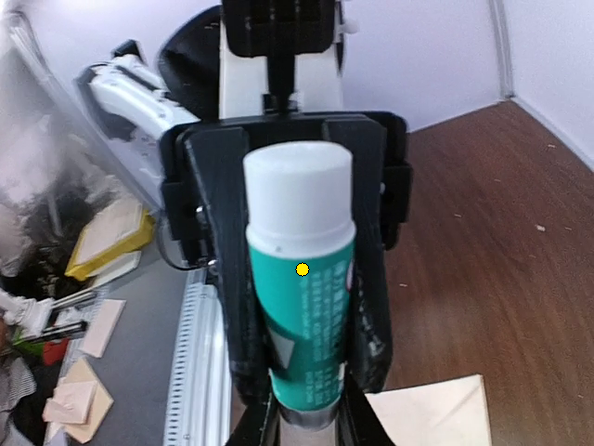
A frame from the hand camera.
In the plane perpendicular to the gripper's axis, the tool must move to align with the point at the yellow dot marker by 0.2 centimetres to the left and 5.9 centimetres up.
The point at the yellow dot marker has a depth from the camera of 5.2 centimetres.
